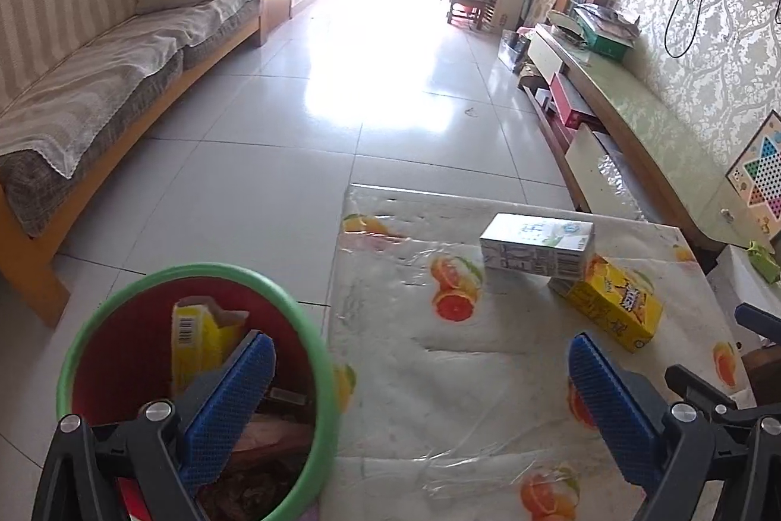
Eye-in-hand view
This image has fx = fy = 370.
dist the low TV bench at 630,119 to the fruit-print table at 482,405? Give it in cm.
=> approx. 101.5 centimetres
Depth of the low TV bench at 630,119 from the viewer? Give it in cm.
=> approx. 94.8 centimetres
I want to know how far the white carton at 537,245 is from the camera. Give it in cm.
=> approx. 33.5 centimetres
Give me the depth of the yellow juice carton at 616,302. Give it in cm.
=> approx. 33.5 centimetres
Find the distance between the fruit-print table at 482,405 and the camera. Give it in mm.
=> approx. 280 millimetres
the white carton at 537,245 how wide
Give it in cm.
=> approx. 6.1 centimetres
